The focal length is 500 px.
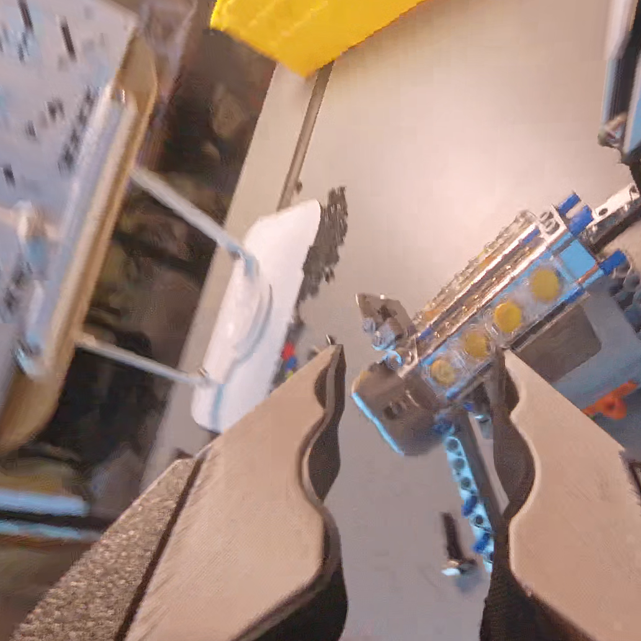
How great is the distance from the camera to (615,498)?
0.07 m

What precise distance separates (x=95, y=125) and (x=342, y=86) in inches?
9.20

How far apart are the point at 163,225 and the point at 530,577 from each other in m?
2.47

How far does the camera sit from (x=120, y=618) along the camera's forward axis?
0.07m

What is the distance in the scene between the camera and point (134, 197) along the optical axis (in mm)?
1955

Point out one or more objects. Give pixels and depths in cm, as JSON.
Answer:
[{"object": "engine model", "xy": [507, 328], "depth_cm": 16.6}]

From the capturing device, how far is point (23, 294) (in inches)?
15.15

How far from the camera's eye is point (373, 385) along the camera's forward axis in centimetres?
18.1

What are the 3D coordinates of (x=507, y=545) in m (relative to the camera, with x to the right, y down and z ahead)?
(0.028, 0.034, 0.068)

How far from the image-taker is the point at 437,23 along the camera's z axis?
1.425 ft

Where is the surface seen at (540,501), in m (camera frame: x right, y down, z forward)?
(0.037, 0.030, 0.075)

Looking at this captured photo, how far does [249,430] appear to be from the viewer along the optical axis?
10.4 cm

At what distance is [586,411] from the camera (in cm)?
17.6
